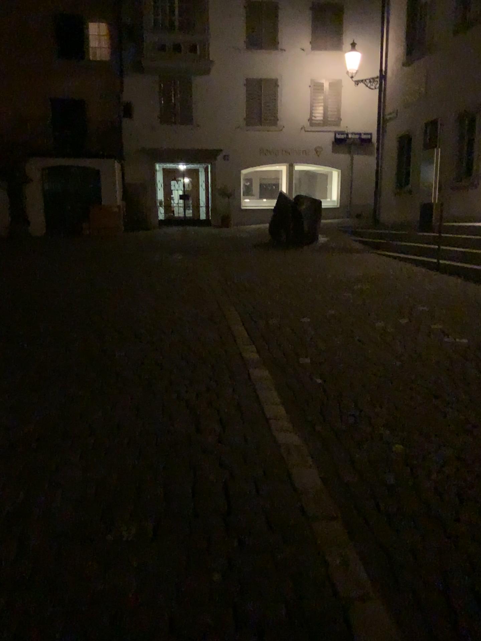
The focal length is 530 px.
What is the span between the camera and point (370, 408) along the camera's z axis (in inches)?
129

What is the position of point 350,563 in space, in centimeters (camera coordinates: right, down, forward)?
(40, 91, 193)

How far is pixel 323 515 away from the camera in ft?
7.34

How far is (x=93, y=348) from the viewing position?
4.38 m

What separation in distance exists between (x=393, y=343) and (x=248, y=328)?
132cm

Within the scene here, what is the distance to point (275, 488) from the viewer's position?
2.41 m

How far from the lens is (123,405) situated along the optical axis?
327 centimetres

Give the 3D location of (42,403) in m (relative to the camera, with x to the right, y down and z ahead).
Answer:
(-1.21, 0.55, 3.26)

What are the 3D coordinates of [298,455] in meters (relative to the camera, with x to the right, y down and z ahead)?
(0.30, 0.72, 2.70)

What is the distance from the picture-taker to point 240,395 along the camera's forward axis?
11.4 ft

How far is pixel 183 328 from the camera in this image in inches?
196

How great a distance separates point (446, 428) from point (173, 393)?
1678 millimetres

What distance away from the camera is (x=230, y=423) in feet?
10.1

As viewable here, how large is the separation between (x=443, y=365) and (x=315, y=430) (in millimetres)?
1470

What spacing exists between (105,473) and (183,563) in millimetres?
714

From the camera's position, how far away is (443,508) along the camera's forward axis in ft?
7.45
